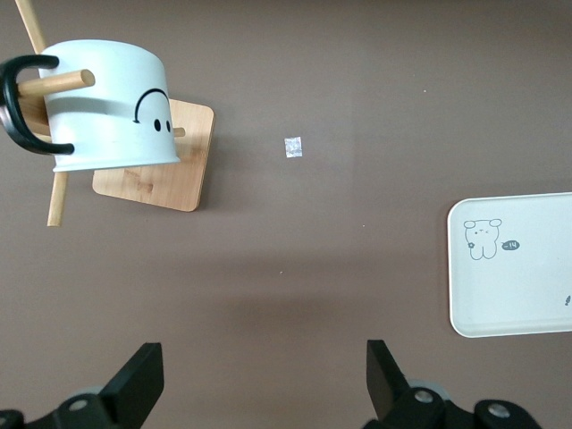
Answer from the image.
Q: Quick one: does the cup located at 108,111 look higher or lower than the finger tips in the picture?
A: In the picture, the cup located at 108,111 appears higher than the finger tips.
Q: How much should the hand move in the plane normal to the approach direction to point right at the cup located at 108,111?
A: It's 4.5 inches left and 5.1 inches up.
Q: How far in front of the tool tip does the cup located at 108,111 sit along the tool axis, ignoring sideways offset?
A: About 3.4 inches, forward only.
